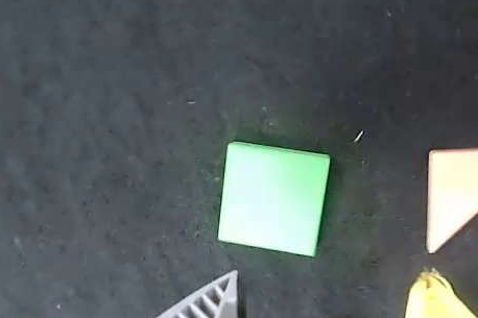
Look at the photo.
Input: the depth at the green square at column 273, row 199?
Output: 16.4 centimeters
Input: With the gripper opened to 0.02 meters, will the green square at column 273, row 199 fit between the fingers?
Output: No
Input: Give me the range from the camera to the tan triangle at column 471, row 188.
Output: 15.8 centimeters
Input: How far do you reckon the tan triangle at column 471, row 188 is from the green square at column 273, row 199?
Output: 6.6 centimeters
